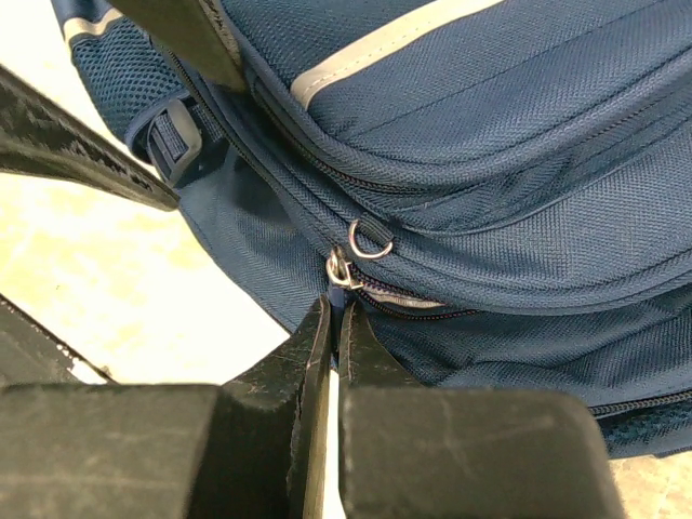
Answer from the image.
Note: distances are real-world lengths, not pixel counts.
What is the direct line distance between point (x=277, y=22) and point (x=187, y=127)? Tell me briefly.
Answer: approx 8.1 cm
Estimate how far from the lens point (x=547, y=483) is. Tell me briefly.
Answer: 2.9 cm or so.
Compute the depth of point (x=397, y=224) in camera coordinates. Tell me briefly.
Answer: 11.7 cm from the camera.
From this vantage point, how far off is point (x=641, y=214)? Tell me briefly.
Answer: Depth: 11.1 cm.
Looking at this photo, is point (x=492, y=330) or point (x=187, y=127) farther from where the picture was taken? Tell me briefly.
Answer: I think point (x=187, y=127).
Estimate the camera's range to point (x=84, y=320). Tell me briefly.
Answer: 29.2 cm from the camera.
what depth is point (x=277, y=22) at
Tell me briefly.
Answer: Looks like 11.6 cm.
Using depth, how far is point (x=492, y=330) from point (x=84, y=320)? Tell me briefly.
Answer: Roughly 27.9 cm in a straight line.
